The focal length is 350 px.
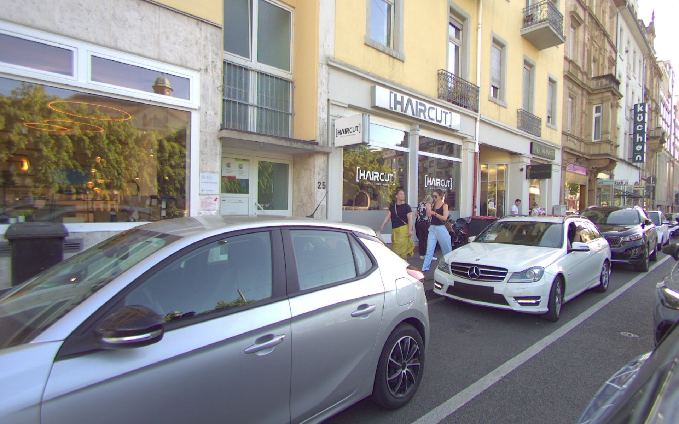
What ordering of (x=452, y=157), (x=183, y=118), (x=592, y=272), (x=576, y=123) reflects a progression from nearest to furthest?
(x=592, y=272), (x=183, y=118), (x=452, y=157), (x=576, y=123)

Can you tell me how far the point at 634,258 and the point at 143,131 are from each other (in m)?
12.9

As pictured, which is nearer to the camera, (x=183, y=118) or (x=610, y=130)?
(x=183, y=118)

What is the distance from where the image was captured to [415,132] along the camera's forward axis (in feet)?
33.2

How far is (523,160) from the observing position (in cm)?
1519

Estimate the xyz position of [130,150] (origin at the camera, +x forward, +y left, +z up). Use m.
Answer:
(10.45, 6.08, 1.65)

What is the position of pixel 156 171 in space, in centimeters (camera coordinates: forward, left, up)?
(843, 430, 85)

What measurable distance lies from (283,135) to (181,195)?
2585 millimetres

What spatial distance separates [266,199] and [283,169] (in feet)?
3.85

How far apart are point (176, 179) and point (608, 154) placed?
923 inches

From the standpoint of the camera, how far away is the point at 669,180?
45.0 metres

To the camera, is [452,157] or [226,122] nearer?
[226,122]

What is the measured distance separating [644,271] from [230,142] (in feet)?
33.6

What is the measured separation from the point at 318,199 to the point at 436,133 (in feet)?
17.3

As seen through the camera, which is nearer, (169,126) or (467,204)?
(169,126)

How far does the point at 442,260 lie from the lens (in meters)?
5.76

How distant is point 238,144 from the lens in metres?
7.15

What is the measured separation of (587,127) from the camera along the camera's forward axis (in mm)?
21034

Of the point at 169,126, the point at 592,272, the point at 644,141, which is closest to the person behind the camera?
the point at 592,272

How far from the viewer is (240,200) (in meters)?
7.48

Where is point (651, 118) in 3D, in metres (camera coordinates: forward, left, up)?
(35.50, -32.02, 8.72)

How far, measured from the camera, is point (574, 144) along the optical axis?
19296 mm

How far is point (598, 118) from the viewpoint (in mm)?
22472
